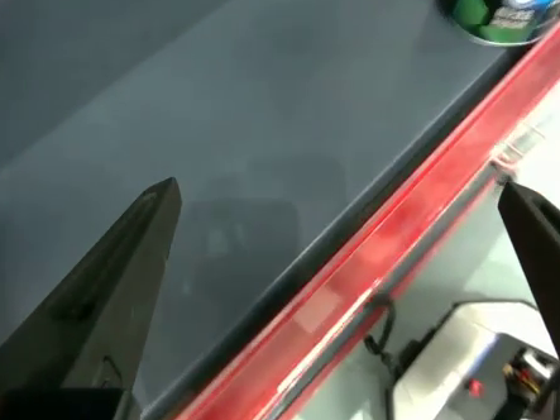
I'd like the distance from the camera to the red edge strip seen at (415, 232). Answer in mm. Reply in plain English. That's 205 mm.
I'd like the distance from the camera to the spot at pixel (426, 8). Answer in mm. Reply in plain English. That's 229 mm.
I'd like the distance from the camera to the spot at pixel (162, 215). Answer in mm. Reply in plain English. That's 115 mm.
I'd like the distance from the camera to the spot at pixel (32, 361). Answer in mm. Reply in plain English. That's 72 mm.
I'd like the distance from the camera to the spot at pixel (291, 75). Answer in mm. Reply in plain English. That's 218 mm.
I'd like the distance from the camera to the spot at pixel (280, 5). Answer in mm. Reply in plain English. That's 239 mm.
Which is nearer to the camera, would you say: the spot at pixel (453, 364) or the spot at pixel (60, 218)? Reply in plain English. the spot at pixel (60, 218)
Based on this photo, what's the distance between the spot at pixel (280, 5) and the red edge strip seen at (415, 232) in mm? Reply in plain English. Roughly 150 mm.
